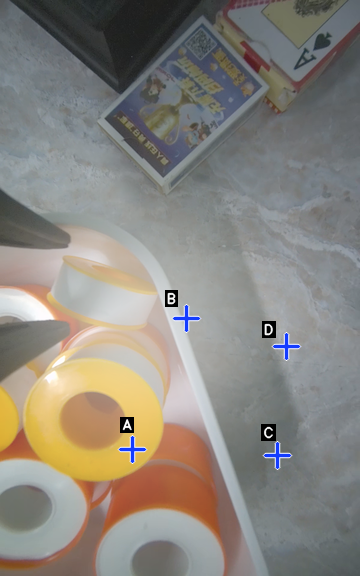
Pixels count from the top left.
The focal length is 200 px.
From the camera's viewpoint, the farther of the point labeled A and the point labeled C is the point labeled C.
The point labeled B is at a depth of 159 millimetres.
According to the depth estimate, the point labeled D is 162 millimetres from the camera.
